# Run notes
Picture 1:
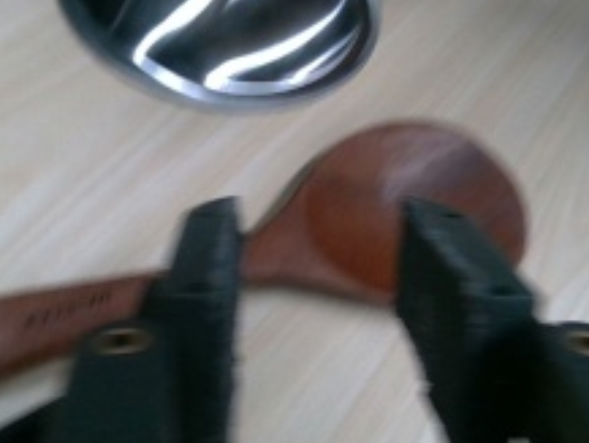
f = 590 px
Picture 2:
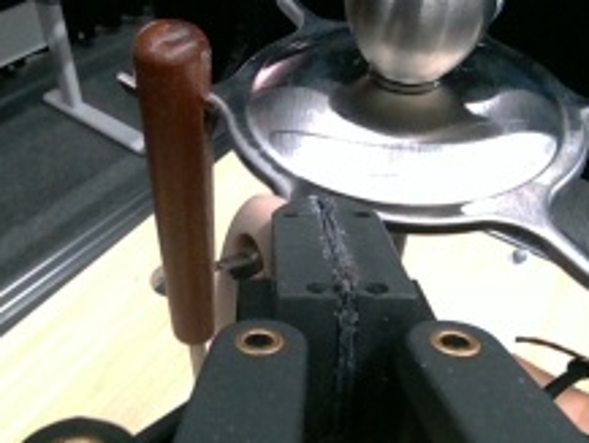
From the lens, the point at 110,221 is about sixty-four inches away.
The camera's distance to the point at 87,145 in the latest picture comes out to seventy-three inches.
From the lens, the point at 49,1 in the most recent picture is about sixty-six inches away.
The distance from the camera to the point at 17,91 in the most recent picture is eighty-one inches.
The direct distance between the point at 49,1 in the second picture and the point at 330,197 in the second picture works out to seventy-two inches.
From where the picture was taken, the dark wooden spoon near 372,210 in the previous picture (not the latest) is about nine inches away.
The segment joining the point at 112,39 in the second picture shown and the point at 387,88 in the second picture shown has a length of ninety-seven inches.
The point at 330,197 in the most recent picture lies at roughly five inches from the camera.
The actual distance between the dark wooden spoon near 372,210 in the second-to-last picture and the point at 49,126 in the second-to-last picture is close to five inches.
